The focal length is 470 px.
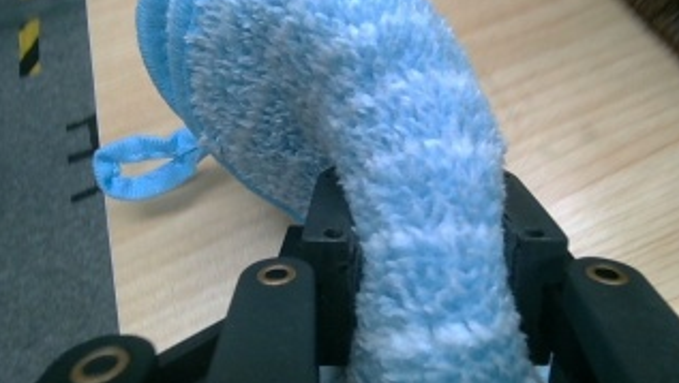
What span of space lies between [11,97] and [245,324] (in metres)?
1.247

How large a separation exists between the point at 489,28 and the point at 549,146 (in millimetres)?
57

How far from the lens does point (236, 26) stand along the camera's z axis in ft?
0.279

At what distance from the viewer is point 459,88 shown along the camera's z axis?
7.6cm

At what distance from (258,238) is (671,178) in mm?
136

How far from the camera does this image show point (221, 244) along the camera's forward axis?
6.29 inches

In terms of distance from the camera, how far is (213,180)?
0.169 m

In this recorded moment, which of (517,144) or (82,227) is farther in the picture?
(82,227)

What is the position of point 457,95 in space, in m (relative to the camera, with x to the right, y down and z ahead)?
(0.020, -0.016, 0.075)

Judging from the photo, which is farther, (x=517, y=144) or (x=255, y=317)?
(x=517, y=144)

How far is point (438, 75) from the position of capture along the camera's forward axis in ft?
0.248

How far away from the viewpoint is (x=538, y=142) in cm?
15.5

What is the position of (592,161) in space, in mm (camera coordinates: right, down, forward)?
(84, -10, 149)

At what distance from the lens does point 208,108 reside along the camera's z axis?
9.9cm

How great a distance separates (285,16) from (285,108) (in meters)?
0.019

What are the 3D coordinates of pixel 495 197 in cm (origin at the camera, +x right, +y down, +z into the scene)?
(2.6, 0.1, 7.6)

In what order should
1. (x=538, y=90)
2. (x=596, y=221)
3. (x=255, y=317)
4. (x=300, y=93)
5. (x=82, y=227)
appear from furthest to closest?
1. (x=82, y=227)
2. (x=538, y=90)
3. (x=596, y=221)
4. (x=300, y=93)
5. (x=255, y=317)

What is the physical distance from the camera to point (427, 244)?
71mm

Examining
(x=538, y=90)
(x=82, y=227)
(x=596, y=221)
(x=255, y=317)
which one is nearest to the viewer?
(x=255, y=317)

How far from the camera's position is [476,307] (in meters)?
0.069

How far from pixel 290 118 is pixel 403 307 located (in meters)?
0.044

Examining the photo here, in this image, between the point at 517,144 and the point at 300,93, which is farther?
the point at 517,144

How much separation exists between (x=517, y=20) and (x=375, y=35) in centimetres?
13.0
